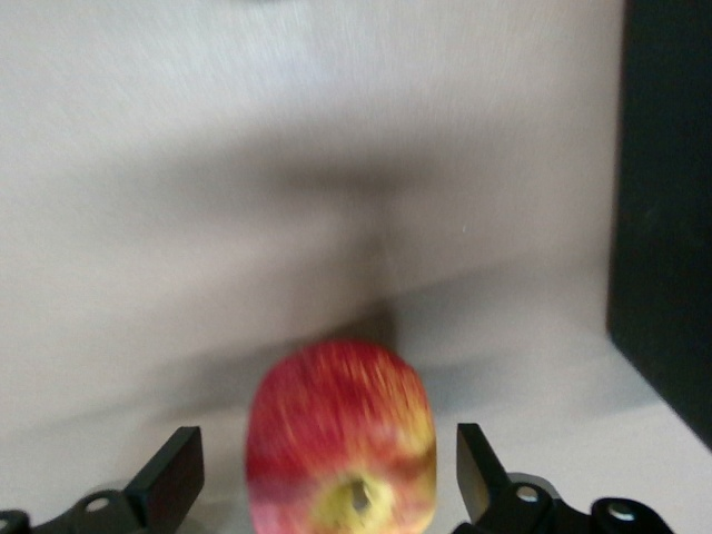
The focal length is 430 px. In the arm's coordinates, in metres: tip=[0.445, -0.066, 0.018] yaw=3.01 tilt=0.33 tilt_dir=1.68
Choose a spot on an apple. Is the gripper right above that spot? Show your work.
Apple: at (339, 439)
Spot straight below the gripper: (332, 434)
Offset right in the image ≈ 0.002 m
Offset up in the image ≈ 0.024 m
Image right, in the arm's axes = (cos(yaw), sin(yaw)) = (cos(3.01), sin(3.01)) = (-0.991, 0.131)
Image up, in the arm's axes = (-sin(yaw), cos(yaw)) = (-0.131, -0.991)
Move = offset right * image right + offset up * image up = 0.002 * (-0.991, 0.131) + 0.024 * (-0.131, -0.991) = (-0.005, -0.024) m
Target = tip + move = (0.445, -0.066) + (-0.005, -0.024) = (0.440, -0.090) m
Distance to move = sqrt((-0.005)^2 + (-0.024)^2) = 0.025 m
Lined up (within 0.02 m)? 0.025 >= 0.02, so no
